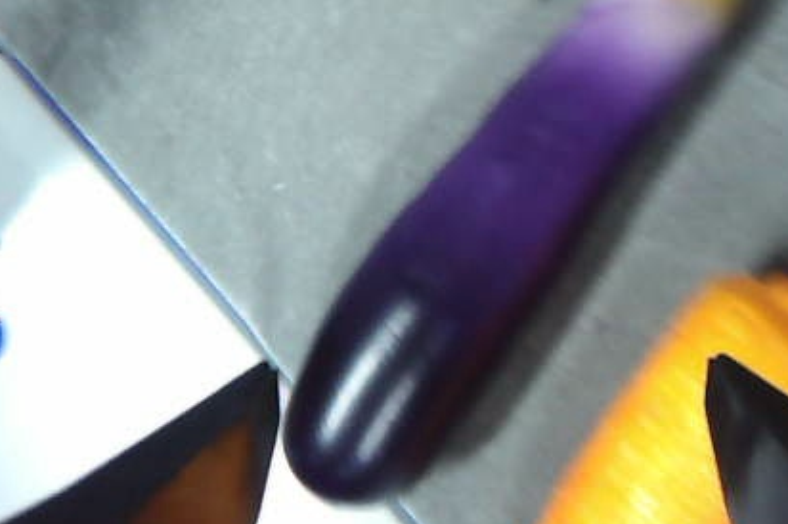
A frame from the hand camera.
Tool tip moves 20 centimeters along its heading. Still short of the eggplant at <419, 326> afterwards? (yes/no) no
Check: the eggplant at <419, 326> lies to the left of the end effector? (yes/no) yes
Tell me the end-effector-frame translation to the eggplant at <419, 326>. 2.0 centimeters left / 4.6 centimeters down / 9.3 centimeters forward
